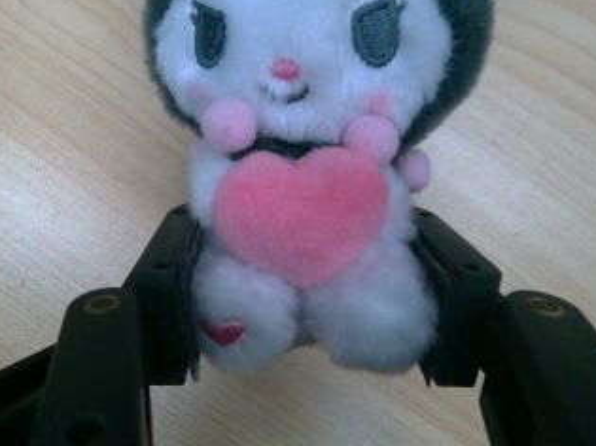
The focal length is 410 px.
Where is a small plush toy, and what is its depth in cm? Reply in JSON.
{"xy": [311, 80], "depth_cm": 6.3}
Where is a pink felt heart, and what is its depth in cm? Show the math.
Pixel: (299, 210)
Edge pixels: (229, 172), (372, 240)
Span in the image = sqrt((372 - 229)^2 + (240 - 172)^2) = 158 px
Real span: about 2.4 cm
Depth = focal length * real span / span in the image = 410 * 2.4 / 158 = 6.2 cm
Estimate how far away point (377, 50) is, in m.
0.060
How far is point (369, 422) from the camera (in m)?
0.148
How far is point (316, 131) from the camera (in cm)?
6.6
